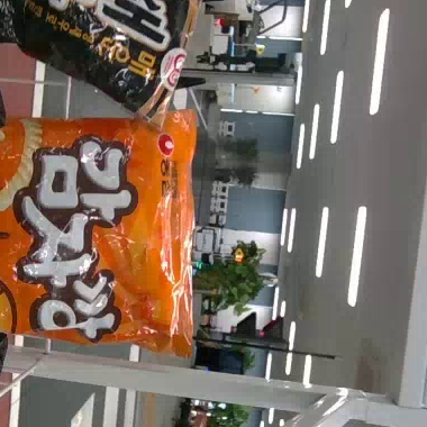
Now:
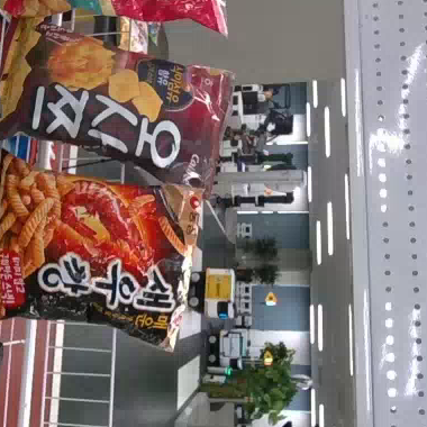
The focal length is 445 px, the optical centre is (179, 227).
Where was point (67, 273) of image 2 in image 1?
out of view
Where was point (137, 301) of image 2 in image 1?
[104, 9]
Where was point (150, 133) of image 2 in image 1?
out of view
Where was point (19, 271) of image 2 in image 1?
out of view
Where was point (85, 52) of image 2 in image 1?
out of view
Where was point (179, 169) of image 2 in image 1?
out of view
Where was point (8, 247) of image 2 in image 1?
out of view
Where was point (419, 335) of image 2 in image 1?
out of view
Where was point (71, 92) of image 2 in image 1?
out of view
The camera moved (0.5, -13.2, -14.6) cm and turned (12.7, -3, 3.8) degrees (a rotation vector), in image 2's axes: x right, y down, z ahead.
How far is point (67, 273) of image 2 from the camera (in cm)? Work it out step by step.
Same point in image 1: out of view, so can't triangulate
Depth ~ 39.0 cm
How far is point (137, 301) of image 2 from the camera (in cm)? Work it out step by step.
Same point in image 1: (104, 9)
Lens distortion: small
Without the rotation = (104, 9) rotated by (-12.7, 3, -3.8) degrees = (123, 126)
Parallax in y = 126 - 301 = -175 px
Pixels from centre = 126 - 227 = -101 px
Depth = (focal length * move down - pixels from centre * move ahead) / parallax = (445 * (-13.2) - (-101) * (-14.6)) / (-175) = (-5874 - 1474.6) / (-175) = -7348.6 / (-175) = 42.0 cm
